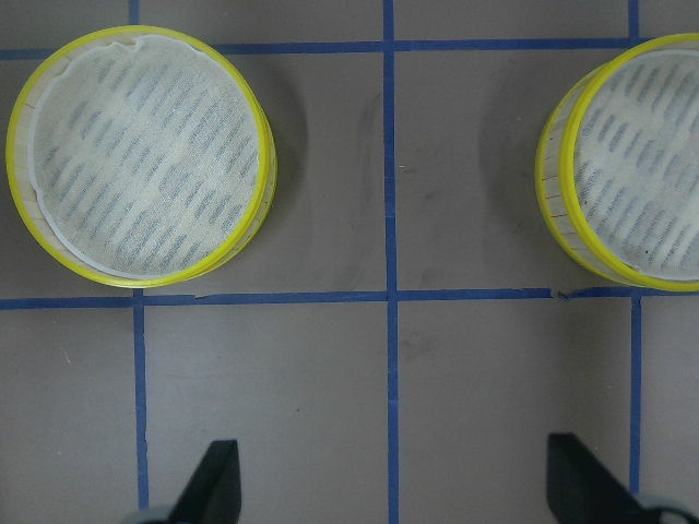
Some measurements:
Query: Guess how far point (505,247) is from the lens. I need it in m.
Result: 0.488 metres
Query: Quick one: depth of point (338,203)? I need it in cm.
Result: 48.3 centimetres
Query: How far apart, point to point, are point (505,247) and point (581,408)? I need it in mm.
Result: 176 millimetres
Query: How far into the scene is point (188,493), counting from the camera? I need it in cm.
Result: 11.5 centimetres
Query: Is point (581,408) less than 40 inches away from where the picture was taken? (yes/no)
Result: yes
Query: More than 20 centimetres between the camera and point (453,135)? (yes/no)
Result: yes
